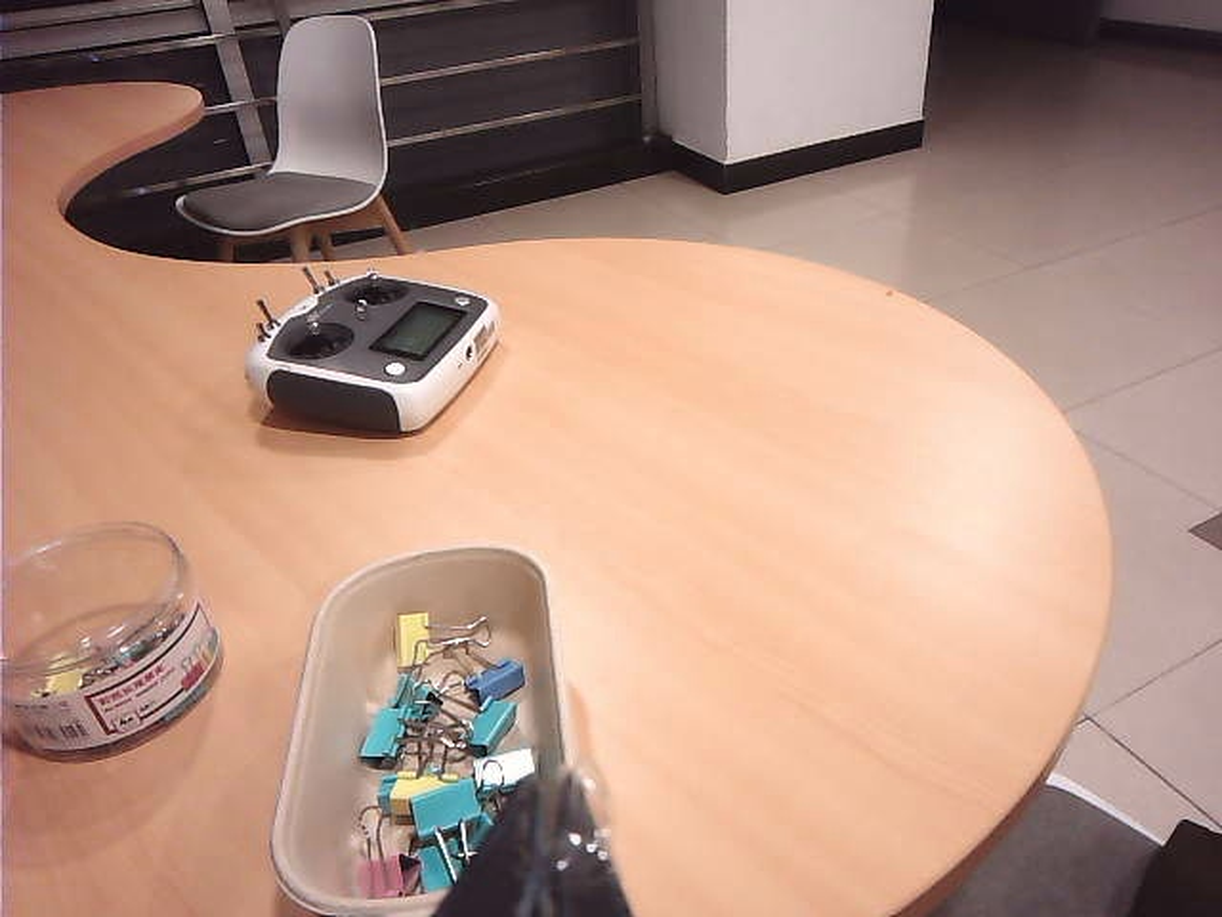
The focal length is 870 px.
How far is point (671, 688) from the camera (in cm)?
42.7
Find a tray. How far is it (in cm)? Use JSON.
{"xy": [335, 661], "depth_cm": 40.6}
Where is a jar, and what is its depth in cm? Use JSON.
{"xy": [105, 640], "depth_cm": 40.8}
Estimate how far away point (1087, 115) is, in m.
3.860
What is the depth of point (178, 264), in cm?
96.0
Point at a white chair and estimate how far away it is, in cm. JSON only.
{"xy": [314, 117], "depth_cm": 220.8}
